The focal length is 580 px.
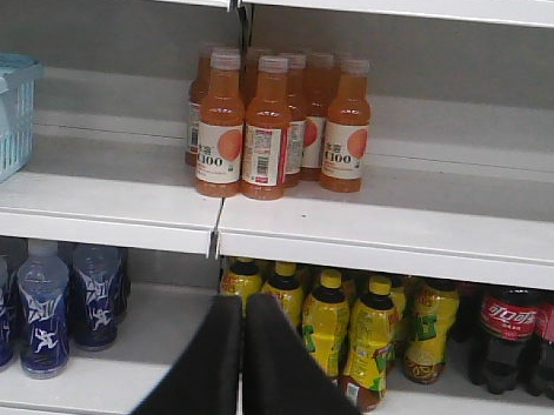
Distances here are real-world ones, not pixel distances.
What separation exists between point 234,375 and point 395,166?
0.986m

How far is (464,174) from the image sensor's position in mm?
1039

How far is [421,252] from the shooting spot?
0.727 meters

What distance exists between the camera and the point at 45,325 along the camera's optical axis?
84.8cm

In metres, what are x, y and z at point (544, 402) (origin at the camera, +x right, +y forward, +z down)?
(0.420, 0.961, 0.309)

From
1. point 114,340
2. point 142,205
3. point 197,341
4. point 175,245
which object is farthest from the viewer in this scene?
point 114,340

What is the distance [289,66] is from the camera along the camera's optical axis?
822mm

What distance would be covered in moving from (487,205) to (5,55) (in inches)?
29.62

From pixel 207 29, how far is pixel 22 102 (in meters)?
0.333

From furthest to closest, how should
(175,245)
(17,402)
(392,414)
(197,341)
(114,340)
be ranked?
(114,340), (392,414), (17,402), (175,245), (197,341)

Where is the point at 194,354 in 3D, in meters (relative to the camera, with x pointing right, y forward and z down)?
(-0.013, 0.091, 0.023)

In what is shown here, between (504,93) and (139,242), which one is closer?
(139,242)

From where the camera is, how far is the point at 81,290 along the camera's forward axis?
909 millimetres

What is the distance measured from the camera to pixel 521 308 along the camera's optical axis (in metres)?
0.909

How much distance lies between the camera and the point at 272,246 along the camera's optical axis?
72.5 cm

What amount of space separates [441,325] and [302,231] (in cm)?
32.4

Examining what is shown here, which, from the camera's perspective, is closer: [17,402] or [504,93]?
[17,402]

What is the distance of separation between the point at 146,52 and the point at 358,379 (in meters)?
0.631

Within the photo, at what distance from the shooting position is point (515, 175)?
3.428 feet

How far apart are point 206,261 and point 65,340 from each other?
32.4cm

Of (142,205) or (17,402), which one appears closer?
(142,205)

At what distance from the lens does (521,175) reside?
104.5 centimetres

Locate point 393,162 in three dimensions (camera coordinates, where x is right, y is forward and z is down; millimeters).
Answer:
(205, 1045, -79)
